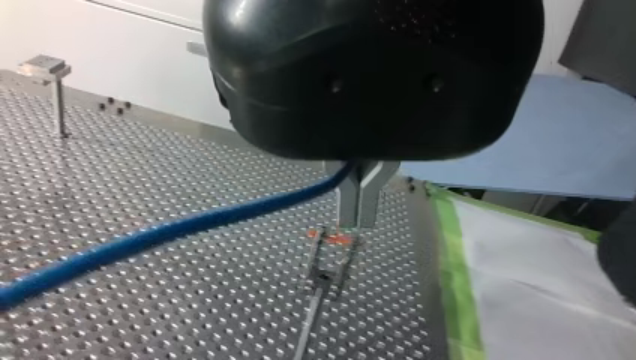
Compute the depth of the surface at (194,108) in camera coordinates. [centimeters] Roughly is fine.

It's roughly 126cm from the lens.

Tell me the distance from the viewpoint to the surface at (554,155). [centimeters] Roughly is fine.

The camera is 88cm from the surface at (554,155).

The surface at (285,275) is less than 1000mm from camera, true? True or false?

true

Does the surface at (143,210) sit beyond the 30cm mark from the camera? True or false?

true

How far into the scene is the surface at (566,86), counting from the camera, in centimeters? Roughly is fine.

111cm or so.

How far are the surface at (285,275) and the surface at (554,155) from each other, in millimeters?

The distance is about 628mm.

